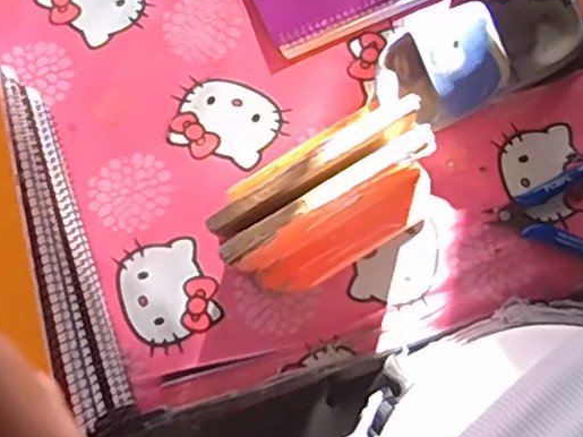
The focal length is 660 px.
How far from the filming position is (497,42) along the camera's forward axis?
47.7 centimetres

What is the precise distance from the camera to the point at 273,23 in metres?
0.554

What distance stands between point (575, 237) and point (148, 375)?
0.349 meters

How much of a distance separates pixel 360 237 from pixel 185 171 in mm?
154

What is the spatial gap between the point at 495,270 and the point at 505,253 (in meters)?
0.016

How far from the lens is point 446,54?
0.496m

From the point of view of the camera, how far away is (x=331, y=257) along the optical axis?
521 millimetres

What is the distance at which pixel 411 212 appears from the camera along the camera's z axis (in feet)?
1.736

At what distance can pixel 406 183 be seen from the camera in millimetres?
515

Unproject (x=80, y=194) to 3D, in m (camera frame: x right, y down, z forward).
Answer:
(-0.167, -0.020, 0.550)

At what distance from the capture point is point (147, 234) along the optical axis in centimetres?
54.6

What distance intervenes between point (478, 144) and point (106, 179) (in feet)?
0.995

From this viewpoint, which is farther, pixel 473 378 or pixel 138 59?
pixel 138 59

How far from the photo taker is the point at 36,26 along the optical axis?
0.582 m

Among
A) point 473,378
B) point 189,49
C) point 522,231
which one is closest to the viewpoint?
point 473,378

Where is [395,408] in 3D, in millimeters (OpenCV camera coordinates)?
(67, 122, 425)

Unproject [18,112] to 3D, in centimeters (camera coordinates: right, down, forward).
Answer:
(-18.1, -7.1, 46.2)

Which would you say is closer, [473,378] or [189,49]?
[473,378]

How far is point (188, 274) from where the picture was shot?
1.764 ft

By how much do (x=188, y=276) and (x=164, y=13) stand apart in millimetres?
225

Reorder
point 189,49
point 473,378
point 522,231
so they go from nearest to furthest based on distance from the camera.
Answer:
point 473,378, point 522,231, point 189,49

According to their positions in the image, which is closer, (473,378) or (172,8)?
(473,378)

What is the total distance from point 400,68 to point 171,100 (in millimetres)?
191
